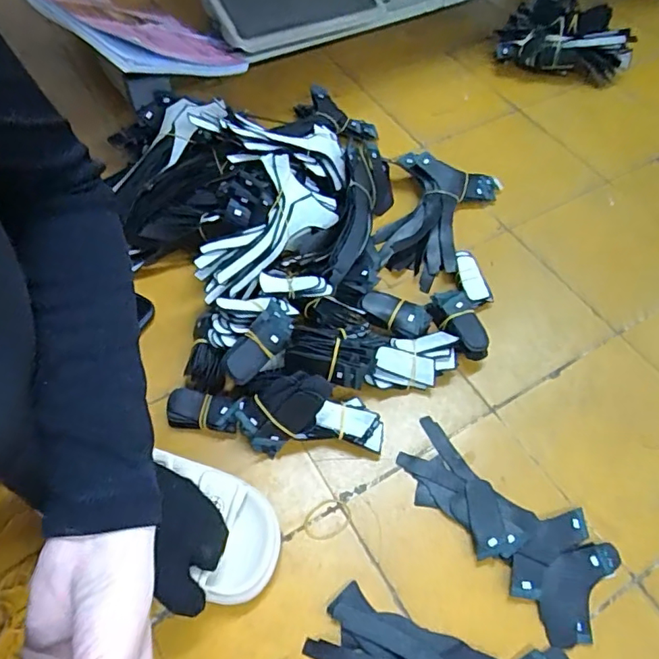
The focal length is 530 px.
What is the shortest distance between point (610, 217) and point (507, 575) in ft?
1.64

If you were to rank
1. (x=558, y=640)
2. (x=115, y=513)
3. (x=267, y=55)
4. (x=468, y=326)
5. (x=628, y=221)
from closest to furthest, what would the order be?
(x=115, y=513)
(x=558, y=640)
(x=468, y=326)
(x=628, y=221)
(x=267, y=55)

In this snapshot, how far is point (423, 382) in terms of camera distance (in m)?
0.59

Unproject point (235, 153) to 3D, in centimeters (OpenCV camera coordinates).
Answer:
(-11.0, -20.8, 63.0)

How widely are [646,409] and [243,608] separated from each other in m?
0.47

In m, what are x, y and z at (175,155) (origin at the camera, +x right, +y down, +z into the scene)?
(-0.201, -0.228, 0.700)

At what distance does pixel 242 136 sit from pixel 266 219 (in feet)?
0.32

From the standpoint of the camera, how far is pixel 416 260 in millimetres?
690

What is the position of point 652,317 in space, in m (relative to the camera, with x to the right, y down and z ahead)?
(0.389, -0.015, 0.643)

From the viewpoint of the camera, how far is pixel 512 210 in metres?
0.74

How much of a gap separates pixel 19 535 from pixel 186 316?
307 millimetres

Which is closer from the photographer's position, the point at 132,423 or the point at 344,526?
the point at 132,423

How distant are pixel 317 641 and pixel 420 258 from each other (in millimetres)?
446

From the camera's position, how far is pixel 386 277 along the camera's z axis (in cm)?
68.4

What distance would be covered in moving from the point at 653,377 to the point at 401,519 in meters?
0.34

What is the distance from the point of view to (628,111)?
81.4 centimetres

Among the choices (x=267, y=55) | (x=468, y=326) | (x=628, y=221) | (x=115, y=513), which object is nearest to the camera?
(x=115, y=513)

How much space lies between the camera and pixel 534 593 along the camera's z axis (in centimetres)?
48.1

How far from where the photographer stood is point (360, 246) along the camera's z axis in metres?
0.67

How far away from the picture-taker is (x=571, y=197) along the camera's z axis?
756mm

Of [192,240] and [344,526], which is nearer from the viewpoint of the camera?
[344,526]

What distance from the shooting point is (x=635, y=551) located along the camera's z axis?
50.4cm
